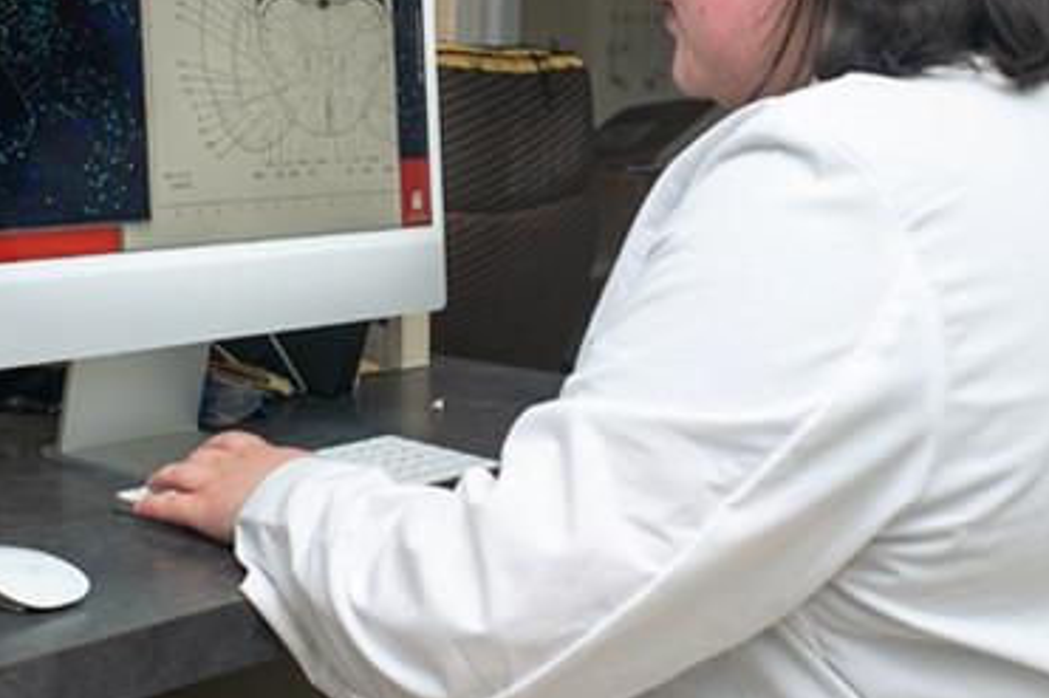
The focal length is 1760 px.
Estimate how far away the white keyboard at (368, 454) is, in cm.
131.1
